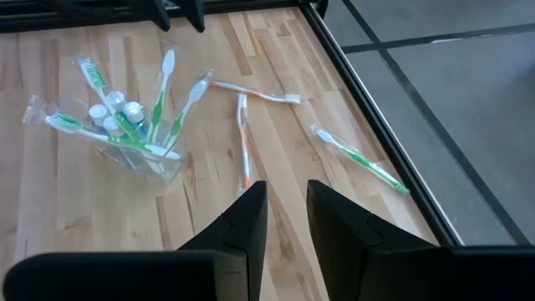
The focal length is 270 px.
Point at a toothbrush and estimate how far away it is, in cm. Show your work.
Location: (329, 138)
Edges: (312, 126), (409, 191)
Size in pixels = sqrt((409 - 312)^2 + (191 - 126)^2) = 117 px
True size ≈ 19.9 cm
Depth = focal length * true size / size in pixels = 270 * 19.9 / 117 = 45.9 cm
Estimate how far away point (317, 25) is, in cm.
64.2
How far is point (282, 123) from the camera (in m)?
0.505
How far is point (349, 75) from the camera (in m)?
0.573
